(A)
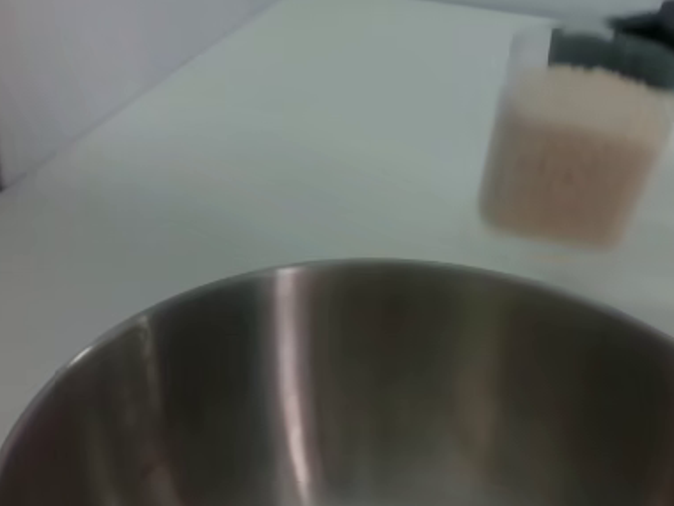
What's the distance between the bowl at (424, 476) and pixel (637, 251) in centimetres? roughly 22.2 cm
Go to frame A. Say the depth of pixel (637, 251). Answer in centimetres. roughly 55.7 cm
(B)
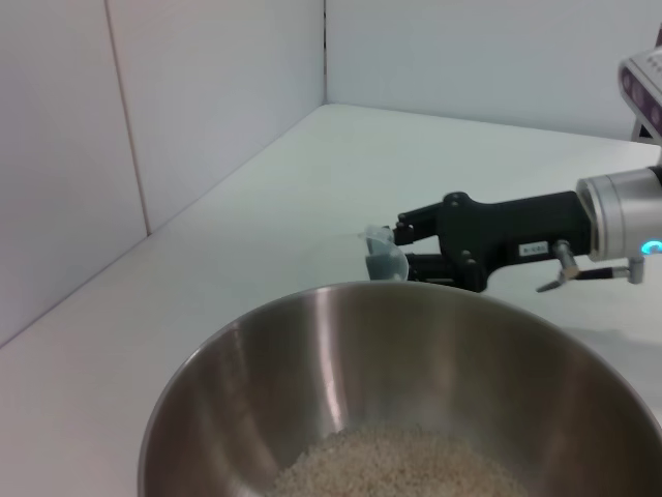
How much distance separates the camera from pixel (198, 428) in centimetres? roughly 30.4 cm
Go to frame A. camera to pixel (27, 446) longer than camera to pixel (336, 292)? no
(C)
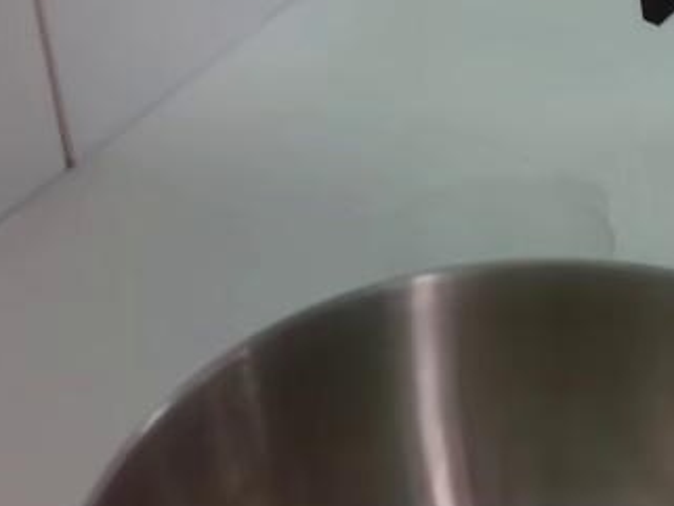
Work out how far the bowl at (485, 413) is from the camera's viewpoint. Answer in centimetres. roughly 36.6 cm
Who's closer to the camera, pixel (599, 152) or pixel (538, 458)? pixel (538, 458)
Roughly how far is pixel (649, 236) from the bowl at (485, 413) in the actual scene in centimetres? roughly 18.5 cm
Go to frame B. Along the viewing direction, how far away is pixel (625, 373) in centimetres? roughly 42.6 cm
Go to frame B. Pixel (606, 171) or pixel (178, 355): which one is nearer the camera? pixel (178, 355)
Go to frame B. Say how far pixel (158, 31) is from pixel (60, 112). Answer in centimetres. roughly 12.3 cm
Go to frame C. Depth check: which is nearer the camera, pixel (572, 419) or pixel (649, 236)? pixel (572, 419)
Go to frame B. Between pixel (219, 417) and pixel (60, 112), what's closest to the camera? pixel (219, 417)
